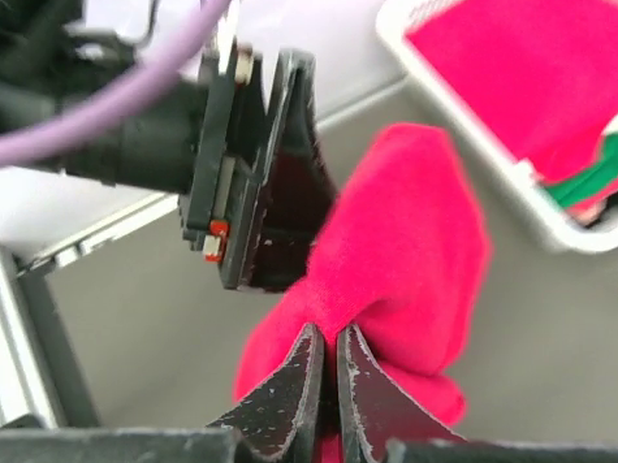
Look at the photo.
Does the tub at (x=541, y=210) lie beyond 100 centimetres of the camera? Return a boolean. false
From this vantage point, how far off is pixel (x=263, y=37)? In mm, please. 559 millimetres, roughly.
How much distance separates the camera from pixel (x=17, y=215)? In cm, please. The camera is 57.8 centimetres from pixel (x=17, y=215).
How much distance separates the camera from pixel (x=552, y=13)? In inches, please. Maybe 20.9 inches.
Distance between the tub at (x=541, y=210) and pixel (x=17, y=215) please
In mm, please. The distance is about 539 millimetres.
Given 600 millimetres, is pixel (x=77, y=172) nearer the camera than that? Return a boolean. true
